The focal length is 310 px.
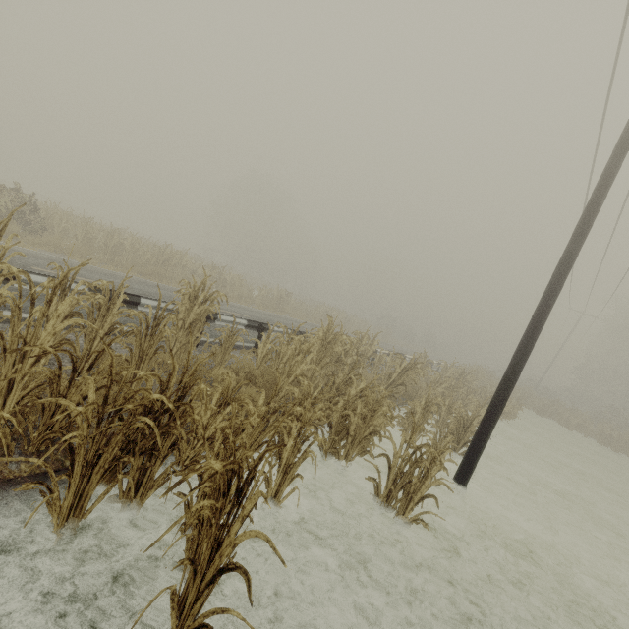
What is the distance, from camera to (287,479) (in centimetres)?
400

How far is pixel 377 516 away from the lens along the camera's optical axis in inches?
196

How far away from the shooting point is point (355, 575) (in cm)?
383

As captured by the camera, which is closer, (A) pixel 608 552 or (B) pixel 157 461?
(B) pixel 157 461

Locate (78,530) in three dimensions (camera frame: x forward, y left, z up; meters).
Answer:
(2.99, 2.24, -2.05)

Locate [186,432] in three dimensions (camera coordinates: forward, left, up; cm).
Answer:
(334, 136, -126)

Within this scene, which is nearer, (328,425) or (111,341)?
(111,341)

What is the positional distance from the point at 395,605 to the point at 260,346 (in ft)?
15.3

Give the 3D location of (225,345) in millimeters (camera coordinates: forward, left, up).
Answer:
(6680, 1889, -658)

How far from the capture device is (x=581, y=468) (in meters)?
15.8

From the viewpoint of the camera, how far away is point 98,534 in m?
3.05

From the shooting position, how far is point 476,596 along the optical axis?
170 inches

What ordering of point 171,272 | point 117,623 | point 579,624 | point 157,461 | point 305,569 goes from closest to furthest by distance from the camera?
1. point 117,623
2. point 157,461
3. point 305,569
4. point 579,624
5. point 171,272

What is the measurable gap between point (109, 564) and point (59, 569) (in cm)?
37

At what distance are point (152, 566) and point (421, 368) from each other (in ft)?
35.4

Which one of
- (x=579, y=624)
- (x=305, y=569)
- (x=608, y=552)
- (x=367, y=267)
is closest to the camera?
(x=305, y=569)

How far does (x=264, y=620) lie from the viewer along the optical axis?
2.92 m

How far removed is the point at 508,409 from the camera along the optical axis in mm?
17141

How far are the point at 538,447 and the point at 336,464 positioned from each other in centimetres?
1633

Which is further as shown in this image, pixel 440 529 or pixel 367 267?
pixel 367 267
